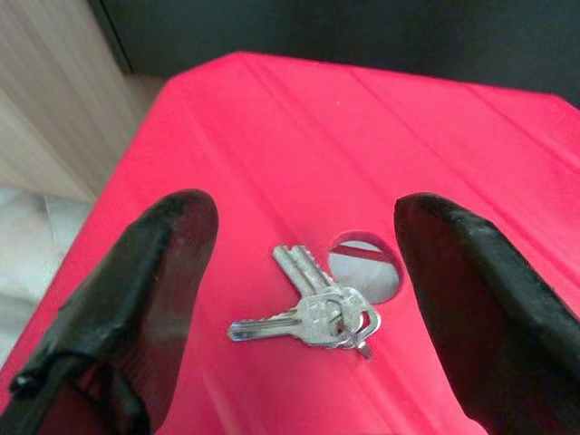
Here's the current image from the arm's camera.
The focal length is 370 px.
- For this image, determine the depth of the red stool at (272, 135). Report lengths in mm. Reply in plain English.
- 190 mm from the camera.
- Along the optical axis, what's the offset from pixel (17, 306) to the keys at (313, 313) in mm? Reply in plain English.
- Looks like -446 mm.
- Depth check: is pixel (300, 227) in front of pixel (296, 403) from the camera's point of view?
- No
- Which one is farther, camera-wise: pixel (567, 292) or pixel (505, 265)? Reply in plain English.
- Pixel (567, 292), I'd say.
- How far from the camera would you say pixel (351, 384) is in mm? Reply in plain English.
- 124 mm from the camera.
